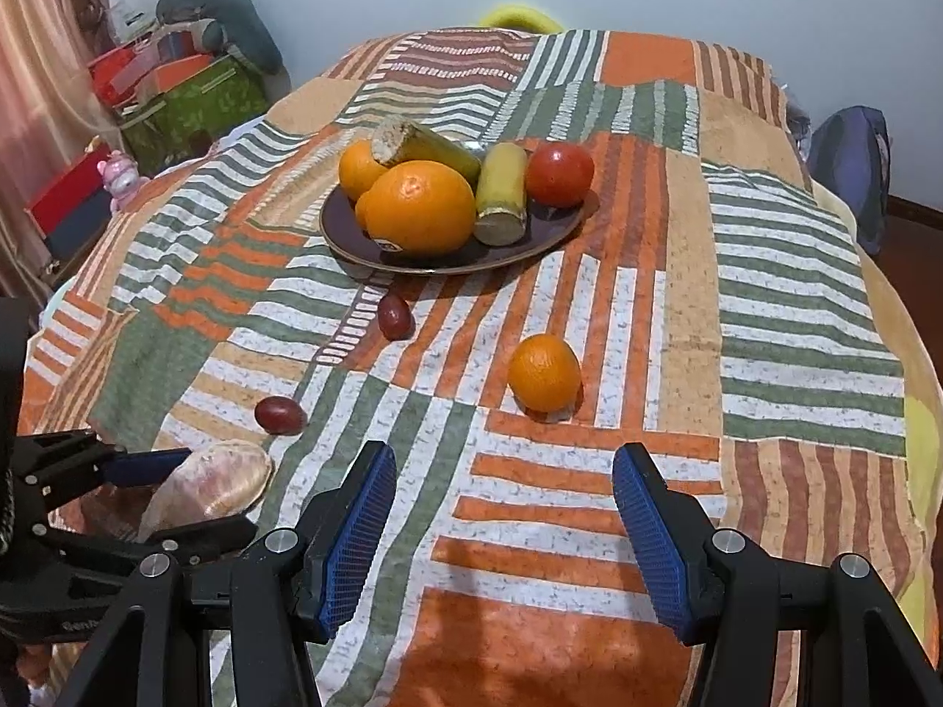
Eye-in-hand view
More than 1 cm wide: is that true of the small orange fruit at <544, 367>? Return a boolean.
True

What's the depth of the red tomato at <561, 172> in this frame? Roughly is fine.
~29 cm

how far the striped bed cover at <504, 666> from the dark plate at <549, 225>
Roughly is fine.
~26 cm

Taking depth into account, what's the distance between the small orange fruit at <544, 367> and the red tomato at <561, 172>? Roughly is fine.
~15 cm

